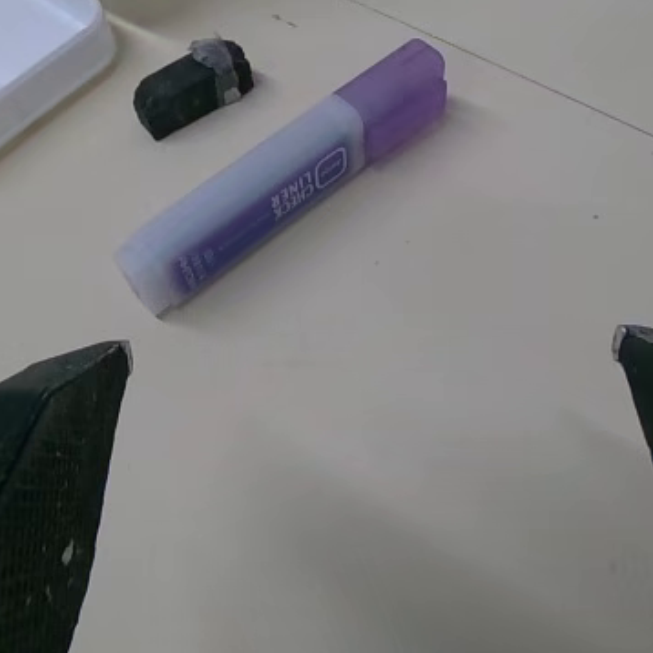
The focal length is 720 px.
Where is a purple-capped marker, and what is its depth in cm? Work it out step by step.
Position in the image: (279, 177)
Endpoints: (132, 286), (444, 67)
Span in pixels = sqrt((444 - 132)^2 + (286 - 67)^2) = 381 px
Actual span: about 11.2 cm
Distance from the camera = focal length * actual span / span in pixels = 720 * 11.2 / 381 = 21.2 cm
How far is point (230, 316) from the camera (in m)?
0.199
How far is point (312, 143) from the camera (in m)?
0.202
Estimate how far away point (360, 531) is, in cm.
13.8
